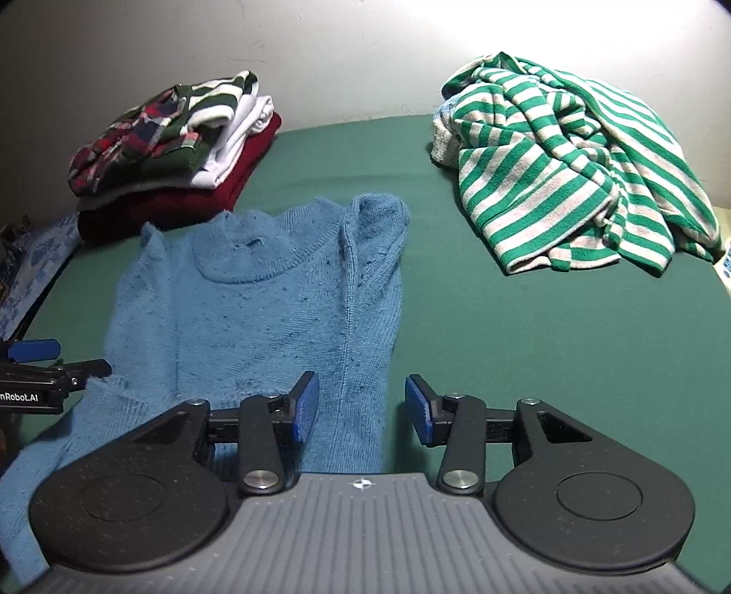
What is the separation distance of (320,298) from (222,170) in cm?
21.7

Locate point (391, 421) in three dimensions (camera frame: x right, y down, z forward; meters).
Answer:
(0.014, 0.066, 0.171)

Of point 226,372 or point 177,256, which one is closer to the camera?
point 226,372

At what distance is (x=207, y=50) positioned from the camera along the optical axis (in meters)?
0.373

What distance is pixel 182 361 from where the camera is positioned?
208mm

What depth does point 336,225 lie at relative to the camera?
0.894ft

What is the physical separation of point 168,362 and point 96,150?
31.6cm

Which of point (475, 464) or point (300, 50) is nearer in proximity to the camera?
point (475, 464)

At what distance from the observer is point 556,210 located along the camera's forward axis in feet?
0.719

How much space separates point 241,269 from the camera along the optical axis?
0.259 metres

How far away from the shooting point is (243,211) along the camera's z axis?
0.338m

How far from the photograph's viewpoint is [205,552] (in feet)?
0.120

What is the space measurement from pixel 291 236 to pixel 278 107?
307 millimetres

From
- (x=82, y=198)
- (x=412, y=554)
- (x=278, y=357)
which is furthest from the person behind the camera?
(x=82, y=198)

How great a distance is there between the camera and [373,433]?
0.516ft

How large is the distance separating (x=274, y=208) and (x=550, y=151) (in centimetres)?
26.3

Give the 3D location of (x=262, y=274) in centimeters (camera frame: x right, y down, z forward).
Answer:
(-7.8, -1.8, 25.2)

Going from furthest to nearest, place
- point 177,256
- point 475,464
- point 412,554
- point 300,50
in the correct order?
point 300,50, point 177,256, point 475,464, point 412,554

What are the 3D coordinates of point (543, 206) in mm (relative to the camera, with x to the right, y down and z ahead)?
(135, -69, 224)

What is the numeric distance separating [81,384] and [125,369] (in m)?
0.038

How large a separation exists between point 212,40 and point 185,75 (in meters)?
0.077

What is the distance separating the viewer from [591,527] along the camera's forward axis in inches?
1.46

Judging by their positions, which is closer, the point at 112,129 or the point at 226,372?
the point at 226,372
